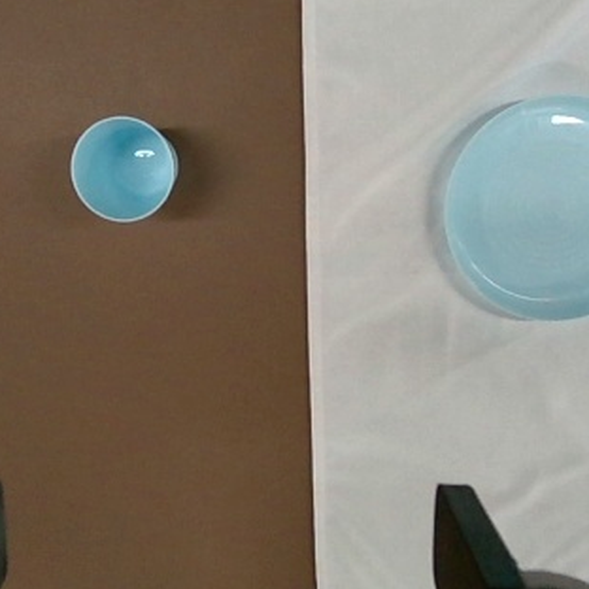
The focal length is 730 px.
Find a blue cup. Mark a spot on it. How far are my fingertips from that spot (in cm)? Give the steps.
Where the fingertips would meet: pixel (218, 526), depth ~ 16.4 cm
Blue cup: pixel (123, 167), depth ~ 60.5 cm
Forward = object depth - fingertip depth = 60.5 - 16.4 = 44.1 cm
Right of the fingertips ~ -10.6 cm
Down from the fingertips ~ -13.1 cm
Distance = sqrt(forward**2 + right**2 + down**2) = sqrt(44.1**2 + (-10.6)**2 + (-13.1)**2) = 47.2 cm
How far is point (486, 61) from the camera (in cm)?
59.1
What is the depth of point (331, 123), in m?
0.603
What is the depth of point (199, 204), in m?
0.618
